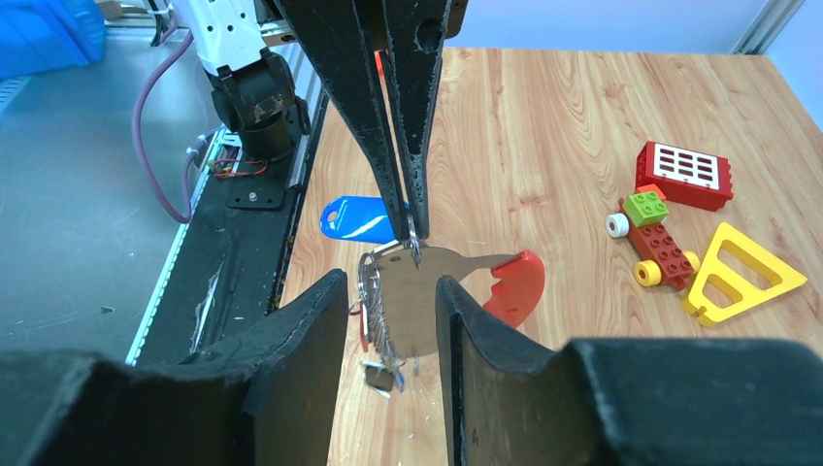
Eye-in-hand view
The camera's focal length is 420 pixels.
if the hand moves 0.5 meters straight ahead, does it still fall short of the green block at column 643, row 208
No
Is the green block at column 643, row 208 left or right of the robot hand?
Right
